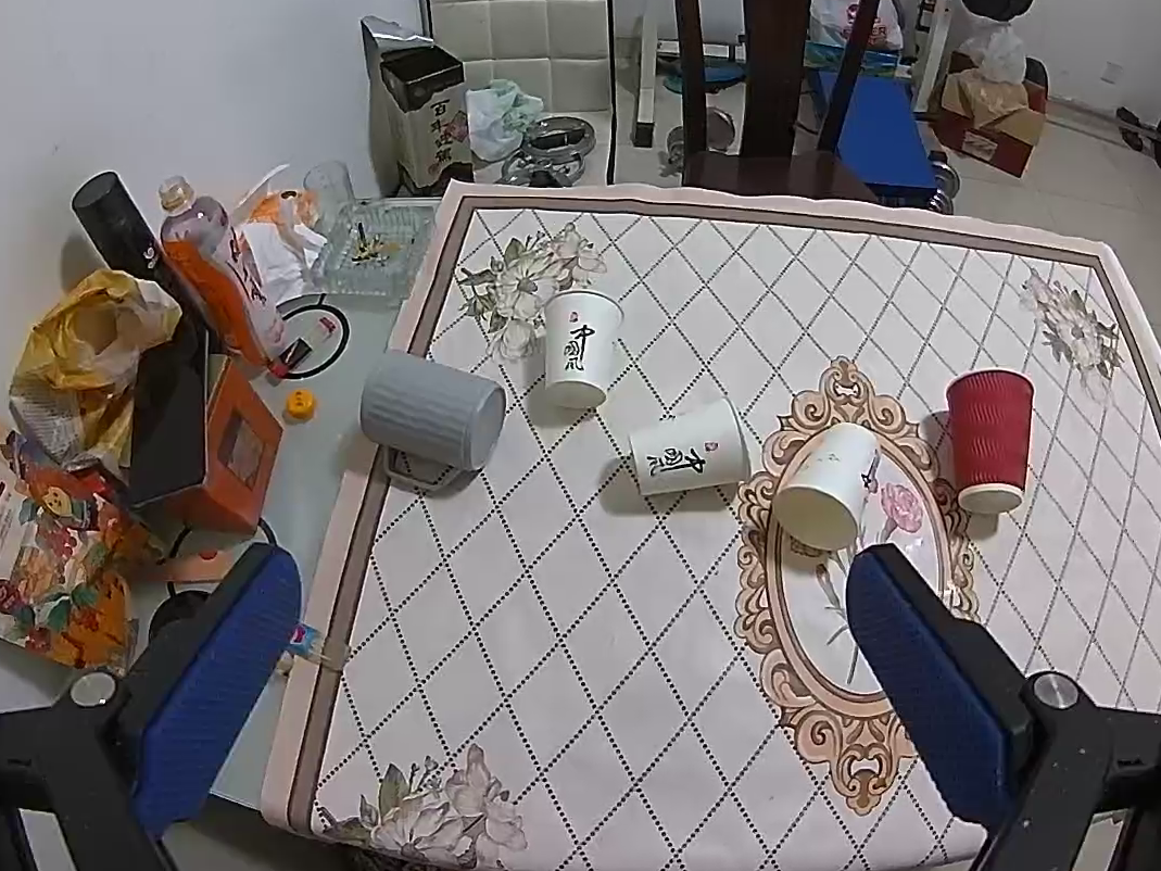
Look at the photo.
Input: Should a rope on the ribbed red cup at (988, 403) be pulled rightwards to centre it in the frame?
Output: no
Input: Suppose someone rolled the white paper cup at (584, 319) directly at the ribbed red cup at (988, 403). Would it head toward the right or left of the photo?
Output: right
